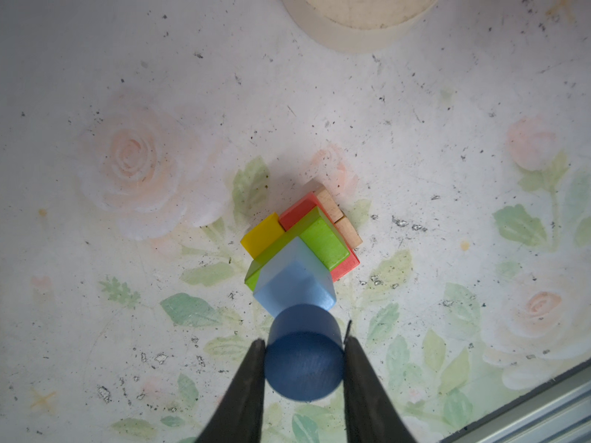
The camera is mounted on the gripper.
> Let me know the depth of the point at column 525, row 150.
~18.7cm.
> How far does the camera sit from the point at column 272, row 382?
~9.4cm.
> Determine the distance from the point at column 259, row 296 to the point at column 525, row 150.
~22.6cm.
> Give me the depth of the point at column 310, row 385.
~9.3cm.
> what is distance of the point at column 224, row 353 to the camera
~23.8cm.
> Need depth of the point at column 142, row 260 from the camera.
~21.6cm.
